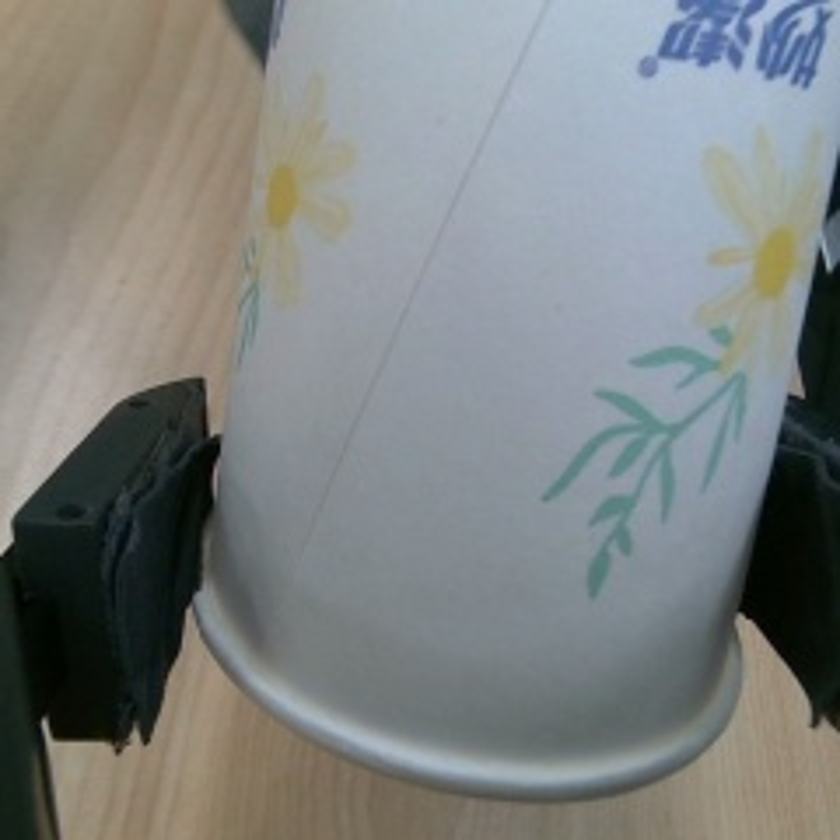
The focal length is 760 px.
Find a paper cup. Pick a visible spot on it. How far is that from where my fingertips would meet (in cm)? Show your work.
Where the fingertips would meet: at (442, 470), depth ≈ 11.4 cm
Paper cup: at (544, 166), depth ≈ 6.2 cm
Ahead = object depth - fingertip depth = 6.2 - 11.4 = -5.2 cm
Right of the fingertips ≈ 0.4 cm
Down from the fingertips ≈ -2.8 cm
Total distance = sqrt(ahead^2 + right^2 + down^2) = sqrt((-5.2)^2 + 0.4^2 + (-2.8)^2) = 5.9 cm
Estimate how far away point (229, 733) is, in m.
0.16
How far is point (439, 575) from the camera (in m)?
0.07
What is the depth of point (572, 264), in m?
0.06
